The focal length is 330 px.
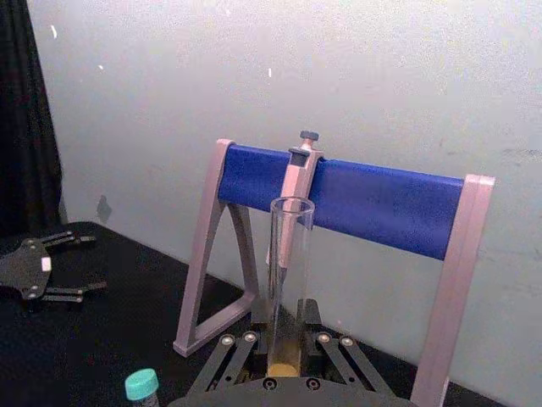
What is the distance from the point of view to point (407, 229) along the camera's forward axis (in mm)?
287

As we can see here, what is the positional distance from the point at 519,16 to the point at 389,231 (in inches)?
9.21

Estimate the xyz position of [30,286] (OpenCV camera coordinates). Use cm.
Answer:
(-24.6, 8.5, 34.1)

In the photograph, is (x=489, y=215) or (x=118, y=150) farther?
(x=118, y=150)

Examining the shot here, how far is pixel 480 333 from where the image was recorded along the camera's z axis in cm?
38.4

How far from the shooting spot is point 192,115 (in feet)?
1.912

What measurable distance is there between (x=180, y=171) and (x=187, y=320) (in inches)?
11.83

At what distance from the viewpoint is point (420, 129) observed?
37.6 centimetres

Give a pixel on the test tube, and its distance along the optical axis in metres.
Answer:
[290, 262], 0.126 metres

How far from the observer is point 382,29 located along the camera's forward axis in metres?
0.375

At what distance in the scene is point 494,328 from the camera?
0.375 m

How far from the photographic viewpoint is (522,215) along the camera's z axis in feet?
1.110

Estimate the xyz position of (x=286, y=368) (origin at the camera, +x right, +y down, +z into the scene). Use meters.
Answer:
(0.008, 0.071, 0.143)

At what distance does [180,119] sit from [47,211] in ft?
1.940

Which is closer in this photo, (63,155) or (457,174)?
(457,174)

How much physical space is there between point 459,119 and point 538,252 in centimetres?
15.8

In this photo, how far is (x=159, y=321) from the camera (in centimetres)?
49.5

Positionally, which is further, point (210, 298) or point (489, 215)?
point (210, 298)
